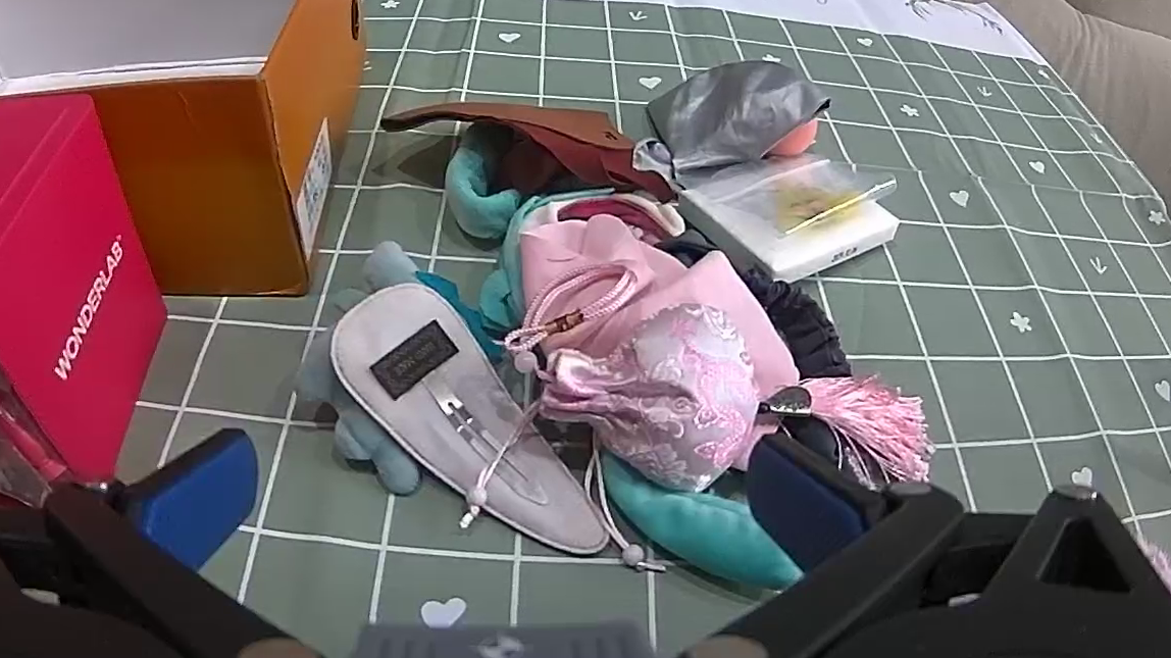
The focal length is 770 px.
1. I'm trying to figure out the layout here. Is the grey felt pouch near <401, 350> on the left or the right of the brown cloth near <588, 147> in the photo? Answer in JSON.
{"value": "left"}
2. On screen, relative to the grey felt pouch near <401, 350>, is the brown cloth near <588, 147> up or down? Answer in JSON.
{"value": "up"}
